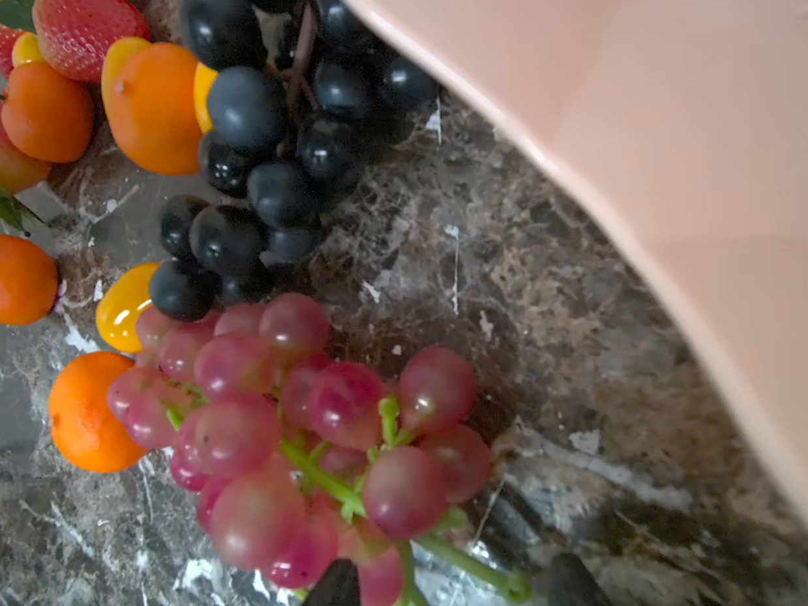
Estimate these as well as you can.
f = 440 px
Under the rule 'ignore the green leaf seen at (6, 11) unless it is the farther of it and the green stem seen at (514, 587) from the lens', is the green leaf seen at (6, 11) ignored? -> no
Which object has less sideways clearance from the picture's right border, the green leaf seen at (6, 11) or the green stem seen at (514, 587)? -> the green stem
If you swept your eyes up from the bottom edge of the picture, which of the green stem seen at (514, 587) or the green leaf seen at (6, 11) would you come to first? -> the green stem
If a detector's box slid from the green leaf seen at (6, 11) onto the green stem seen at (514, 587) by mistake, did it slide right or left? -> right
Suppose the lens is sharp at the distance of the green leaf seen at (6, 11). Is the green stem seen at (514, 587) blurry from being behind the focus or in front of the focus? -> in front of the focus
